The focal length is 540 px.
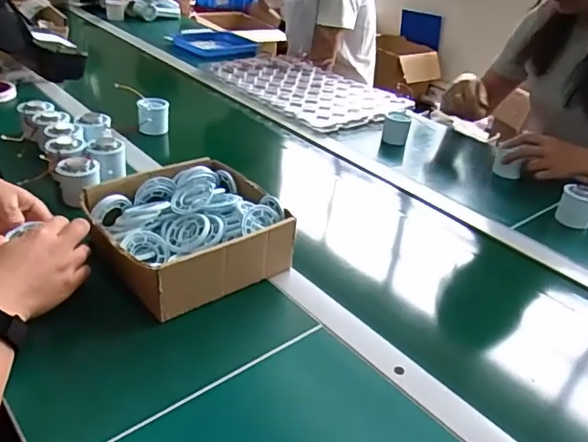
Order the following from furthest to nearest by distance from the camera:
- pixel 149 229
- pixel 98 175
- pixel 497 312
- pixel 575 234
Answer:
pixel 497 312 > pixel 575 234 > pixel 98 175 > pixel 149 229

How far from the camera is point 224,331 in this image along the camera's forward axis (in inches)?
23.28

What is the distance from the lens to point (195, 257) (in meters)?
0.553

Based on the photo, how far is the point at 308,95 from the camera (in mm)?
1255

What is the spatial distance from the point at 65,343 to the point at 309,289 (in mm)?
272

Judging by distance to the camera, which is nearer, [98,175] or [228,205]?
[228,205]

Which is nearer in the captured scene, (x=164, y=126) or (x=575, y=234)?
(x=575, y=234)

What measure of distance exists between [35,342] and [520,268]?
96.7 centimetres

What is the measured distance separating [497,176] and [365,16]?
36.38 inches

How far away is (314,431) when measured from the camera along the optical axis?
0.562 meters

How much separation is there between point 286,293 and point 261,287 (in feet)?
0.102

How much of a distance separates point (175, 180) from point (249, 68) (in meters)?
0.758

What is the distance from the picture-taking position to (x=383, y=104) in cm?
125.0

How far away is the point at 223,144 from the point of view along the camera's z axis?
2.410 meters

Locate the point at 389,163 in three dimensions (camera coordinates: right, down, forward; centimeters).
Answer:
(19.9, -12.1, 111.7)

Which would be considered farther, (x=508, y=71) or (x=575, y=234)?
(x=508, y=71)

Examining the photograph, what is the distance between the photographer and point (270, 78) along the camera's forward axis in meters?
1.342

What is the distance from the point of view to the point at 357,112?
3.873ft

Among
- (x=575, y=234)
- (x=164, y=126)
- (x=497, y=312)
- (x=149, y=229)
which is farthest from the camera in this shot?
(x=497, y=312)

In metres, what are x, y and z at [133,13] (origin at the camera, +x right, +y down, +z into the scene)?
(-0.566, -0.733, 1.894)

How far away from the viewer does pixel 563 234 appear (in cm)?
87.3

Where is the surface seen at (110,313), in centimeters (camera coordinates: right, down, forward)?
(-19.4, 9.8, 56.7)

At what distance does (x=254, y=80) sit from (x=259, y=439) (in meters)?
0.951
